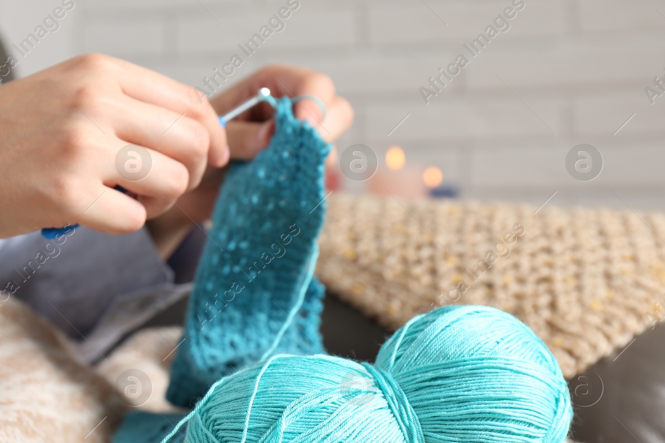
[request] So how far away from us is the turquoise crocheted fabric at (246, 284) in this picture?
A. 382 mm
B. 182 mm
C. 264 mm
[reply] A.
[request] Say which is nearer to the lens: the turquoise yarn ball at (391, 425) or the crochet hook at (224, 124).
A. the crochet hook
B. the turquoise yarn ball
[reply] B.
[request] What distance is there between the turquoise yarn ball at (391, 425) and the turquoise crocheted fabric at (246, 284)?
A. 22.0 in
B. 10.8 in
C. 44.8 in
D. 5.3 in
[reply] D.
